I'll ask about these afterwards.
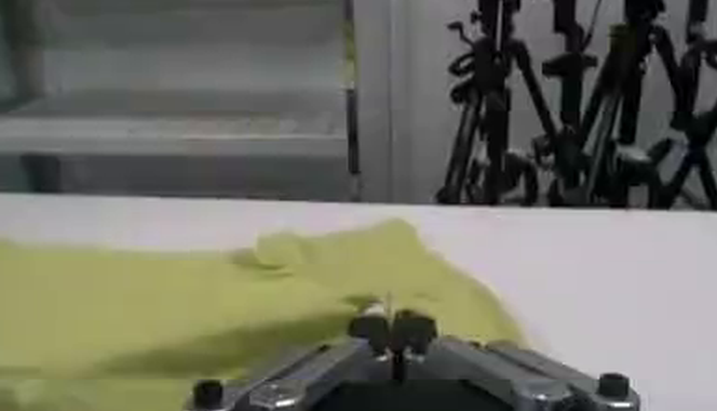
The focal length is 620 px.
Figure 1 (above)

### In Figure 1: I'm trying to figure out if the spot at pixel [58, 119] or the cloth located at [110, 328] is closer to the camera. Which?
The cloth located at [110, 328]

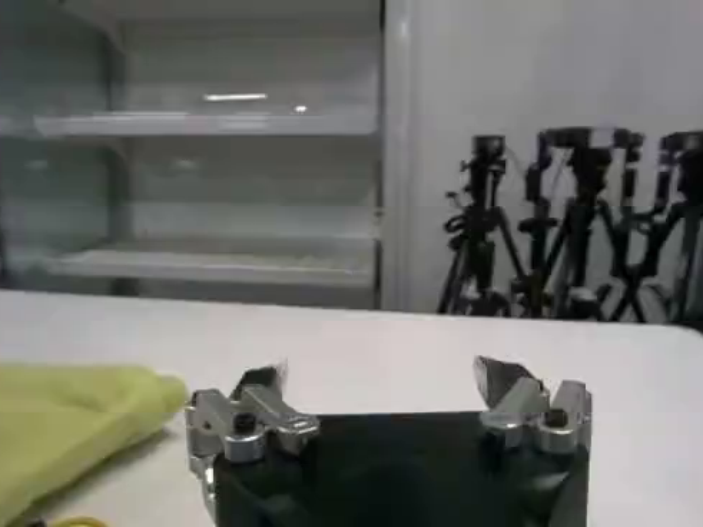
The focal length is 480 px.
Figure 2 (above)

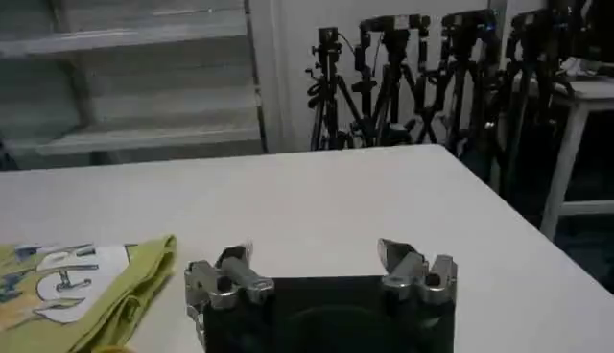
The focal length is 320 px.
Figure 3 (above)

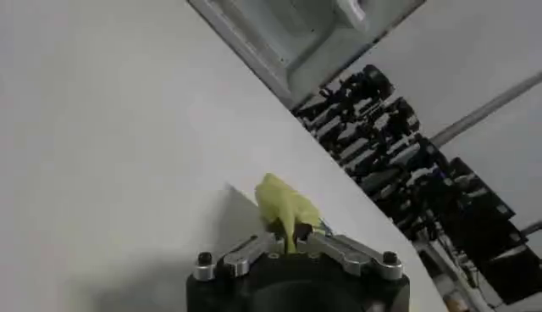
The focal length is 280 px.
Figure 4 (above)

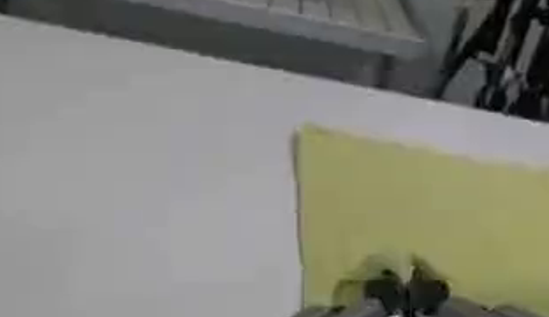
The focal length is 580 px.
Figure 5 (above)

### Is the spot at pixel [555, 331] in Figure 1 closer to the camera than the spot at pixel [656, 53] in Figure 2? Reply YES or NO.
YES

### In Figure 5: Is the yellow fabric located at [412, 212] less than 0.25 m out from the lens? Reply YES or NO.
NO

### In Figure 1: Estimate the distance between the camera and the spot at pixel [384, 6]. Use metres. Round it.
1.4 m

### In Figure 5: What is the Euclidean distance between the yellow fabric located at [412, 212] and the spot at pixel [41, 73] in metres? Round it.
0.3 m

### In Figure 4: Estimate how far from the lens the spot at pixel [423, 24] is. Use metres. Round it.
1.5 m

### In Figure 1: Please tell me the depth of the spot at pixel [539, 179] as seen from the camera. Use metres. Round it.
1.2 m

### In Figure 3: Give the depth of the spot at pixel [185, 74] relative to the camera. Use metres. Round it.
1.5 m

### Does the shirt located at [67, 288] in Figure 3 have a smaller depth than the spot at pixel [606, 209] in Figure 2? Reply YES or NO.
YES

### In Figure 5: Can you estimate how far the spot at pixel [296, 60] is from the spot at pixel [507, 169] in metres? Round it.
1.0 m

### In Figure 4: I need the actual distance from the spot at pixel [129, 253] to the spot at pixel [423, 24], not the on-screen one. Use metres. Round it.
1.8 m

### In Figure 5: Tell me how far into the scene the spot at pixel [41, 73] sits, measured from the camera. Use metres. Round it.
0.5 m

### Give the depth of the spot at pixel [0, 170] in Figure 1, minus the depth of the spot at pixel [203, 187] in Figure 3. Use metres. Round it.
0.9 m

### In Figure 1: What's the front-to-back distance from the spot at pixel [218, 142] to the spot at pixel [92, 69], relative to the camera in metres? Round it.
0.4 m

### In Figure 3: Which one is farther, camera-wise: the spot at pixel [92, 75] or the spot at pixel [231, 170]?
The spot at pixel [92, 75]

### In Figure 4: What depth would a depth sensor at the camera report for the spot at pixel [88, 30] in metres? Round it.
0.2 m

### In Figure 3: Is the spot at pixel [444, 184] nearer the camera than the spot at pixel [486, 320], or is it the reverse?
The spot at pixel [486, 320]

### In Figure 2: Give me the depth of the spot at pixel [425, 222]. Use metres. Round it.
1.6 m

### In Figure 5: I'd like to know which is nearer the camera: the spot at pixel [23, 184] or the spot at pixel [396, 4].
The spot at pixel [23, 184]

